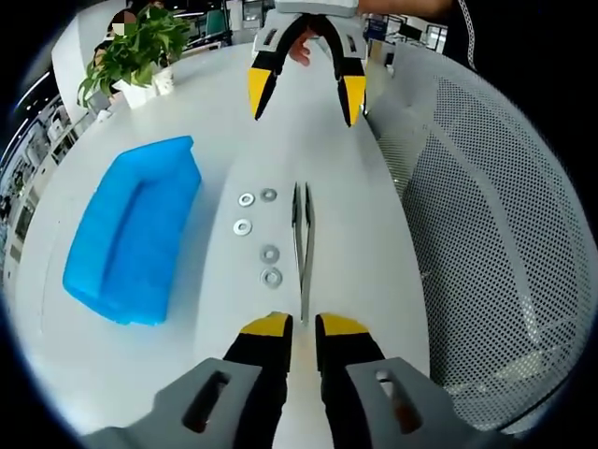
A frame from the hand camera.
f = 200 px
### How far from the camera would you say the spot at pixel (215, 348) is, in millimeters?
110 mm

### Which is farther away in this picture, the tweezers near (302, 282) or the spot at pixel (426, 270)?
The spot at pixel (426, 270)

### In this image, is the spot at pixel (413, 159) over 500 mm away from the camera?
No

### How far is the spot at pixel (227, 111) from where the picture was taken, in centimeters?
27.4 cm

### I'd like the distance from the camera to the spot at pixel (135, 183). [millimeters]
176 mm

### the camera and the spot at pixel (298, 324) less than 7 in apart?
Yes

